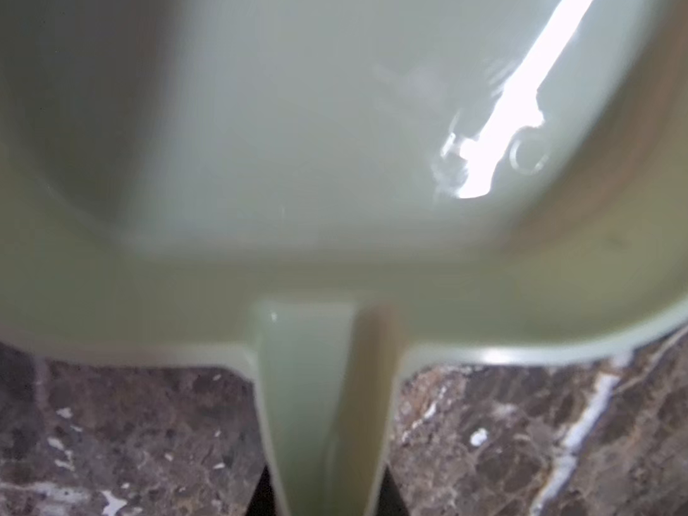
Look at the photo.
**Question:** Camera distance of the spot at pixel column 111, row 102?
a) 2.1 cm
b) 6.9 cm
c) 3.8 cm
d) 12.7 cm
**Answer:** b

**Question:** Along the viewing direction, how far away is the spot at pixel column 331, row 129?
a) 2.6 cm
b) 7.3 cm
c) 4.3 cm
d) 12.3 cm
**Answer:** b

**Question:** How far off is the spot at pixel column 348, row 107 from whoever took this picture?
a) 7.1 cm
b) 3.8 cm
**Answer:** a

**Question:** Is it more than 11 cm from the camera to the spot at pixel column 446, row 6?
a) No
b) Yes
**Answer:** a

